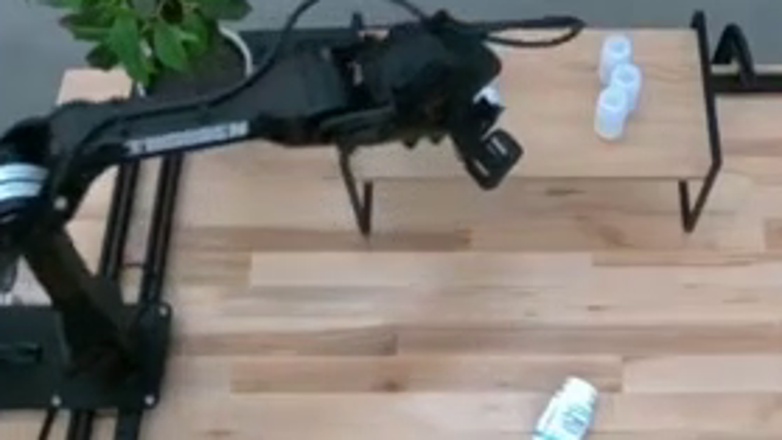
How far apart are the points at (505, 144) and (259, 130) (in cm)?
23.3
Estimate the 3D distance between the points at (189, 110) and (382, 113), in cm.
15.0
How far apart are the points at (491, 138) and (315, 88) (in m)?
0.19
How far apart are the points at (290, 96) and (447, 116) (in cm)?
17.2
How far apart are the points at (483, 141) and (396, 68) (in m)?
0.14
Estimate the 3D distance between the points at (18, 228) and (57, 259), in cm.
10.3
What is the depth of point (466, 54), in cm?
74.4
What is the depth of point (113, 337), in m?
0.91
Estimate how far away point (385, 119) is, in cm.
74.0
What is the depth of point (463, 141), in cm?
87.4
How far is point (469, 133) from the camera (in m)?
0.86
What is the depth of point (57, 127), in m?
0.67
